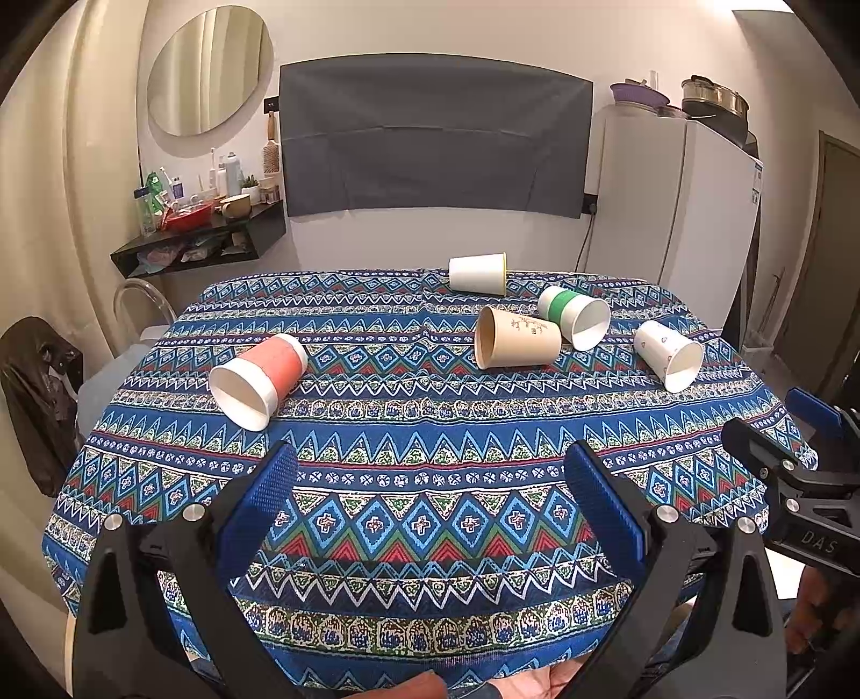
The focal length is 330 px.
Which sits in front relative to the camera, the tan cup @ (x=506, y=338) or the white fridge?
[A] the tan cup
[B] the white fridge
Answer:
A
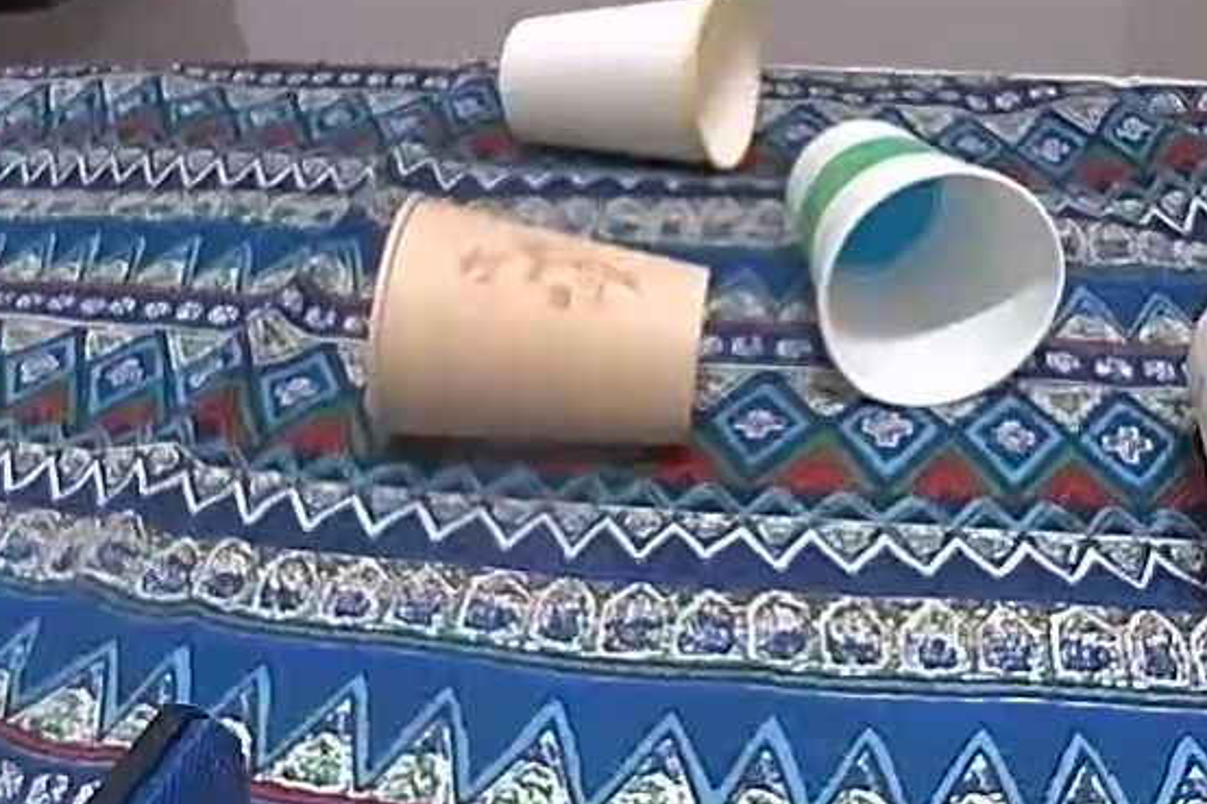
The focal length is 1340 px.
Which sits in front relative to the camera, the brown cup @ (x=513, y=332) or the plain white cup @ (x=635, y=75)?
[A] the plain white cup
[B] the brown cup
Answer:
B
